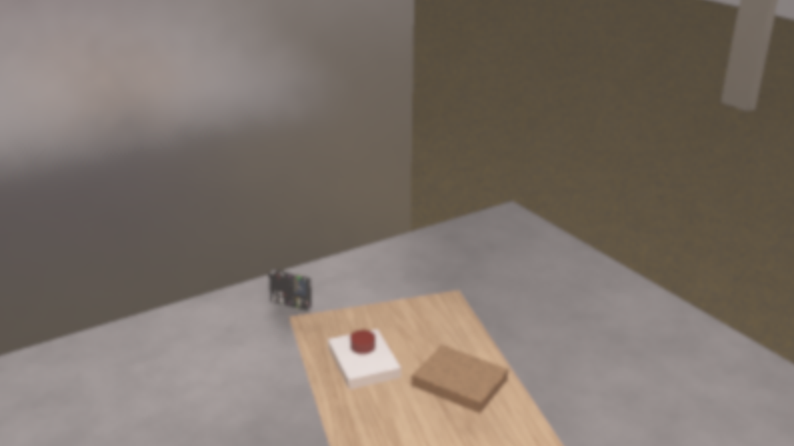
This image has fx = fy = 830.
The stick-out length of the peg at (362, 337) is 1.3 centimetres.
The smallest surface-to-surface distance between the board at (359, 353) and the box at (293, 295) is 8.0 centimetres.
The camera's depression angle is 28 deg.
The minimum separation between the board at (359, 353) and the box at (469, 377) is 1.7 centimetres.
